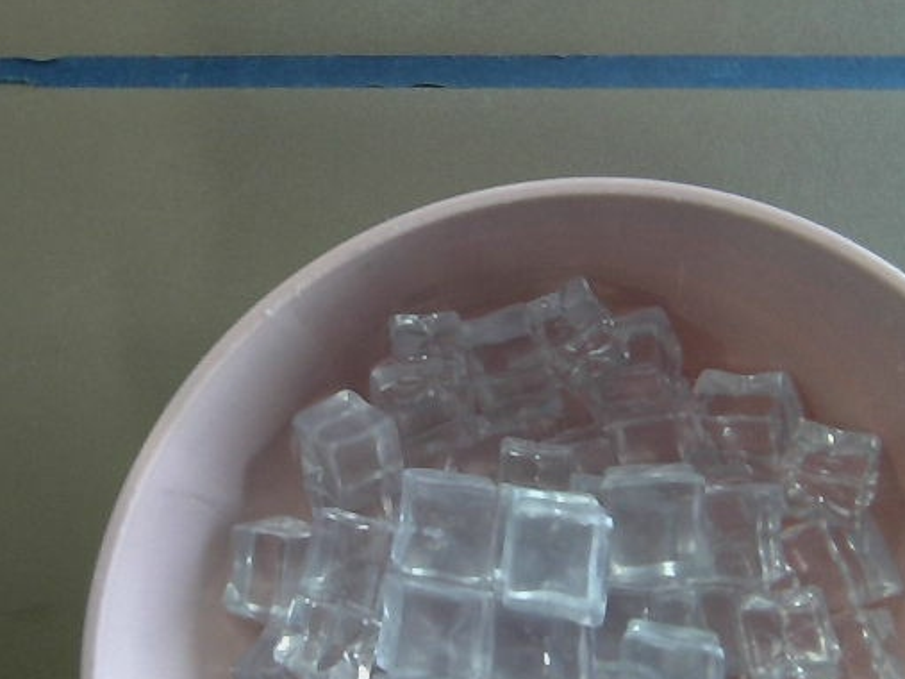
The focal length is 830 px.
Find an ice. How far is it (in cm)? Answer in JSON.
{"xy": [557, 531], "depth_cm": 18.8}
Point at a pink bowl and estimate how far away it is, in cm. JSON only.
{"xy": [764, 290], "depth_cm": 18.1}
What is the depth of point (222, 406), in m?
0.18
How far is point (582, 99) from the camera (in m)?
0.26
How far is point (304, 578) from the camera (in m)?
0.21
